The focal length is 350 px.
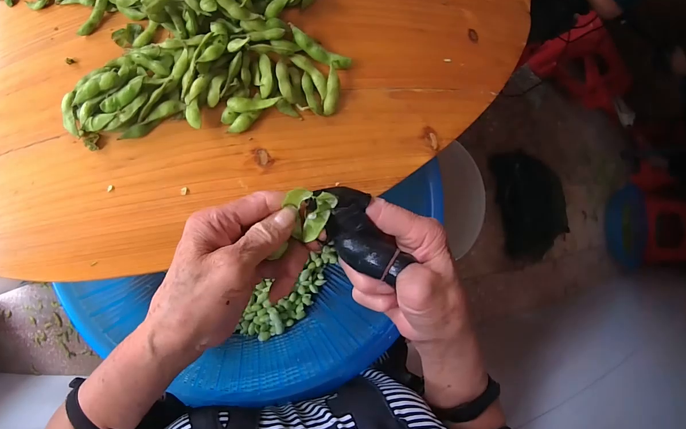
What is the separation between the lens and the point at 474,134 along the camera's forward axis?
3.998 ft

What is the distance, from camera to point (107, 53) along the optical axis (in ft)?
0.81

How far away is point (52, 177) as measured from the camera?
0.760 ft

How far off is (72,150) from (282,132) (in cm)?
19.0

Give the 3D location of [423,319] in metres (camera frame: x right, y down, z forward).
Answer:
(0.056, 0.067, 0.223)

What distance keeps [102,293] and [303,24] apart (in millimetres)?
338

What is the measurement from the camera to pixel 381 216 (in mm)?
237

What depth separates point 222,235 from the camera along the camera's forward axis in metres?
0.21

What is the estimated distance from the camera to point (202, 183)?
27.0cm

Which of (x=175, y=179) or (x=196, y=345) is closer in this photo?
(x=196, y=345)

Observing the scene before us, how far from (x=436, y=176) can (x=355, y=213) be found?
6.22 inches

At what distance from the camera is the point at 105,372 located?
0.18 m

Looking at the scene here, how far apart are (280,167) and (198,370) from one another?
229mm

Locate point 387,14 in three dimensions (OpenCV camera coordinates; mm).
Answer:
(57, -202, 318)

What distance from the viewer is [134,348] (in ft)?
0.61

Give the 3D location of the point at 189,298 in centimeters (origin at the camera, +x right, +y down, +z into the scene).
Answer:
(-8.7, 4.8, 18.4)

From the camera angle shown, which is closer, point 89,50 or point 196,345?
point 196,345

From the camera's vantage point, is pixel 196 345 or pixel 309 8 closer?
pixel 196 345

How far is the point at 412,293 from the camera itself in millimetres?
218

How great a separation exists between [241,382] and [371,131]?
27.5cm

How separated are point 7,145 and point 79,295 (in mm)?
178
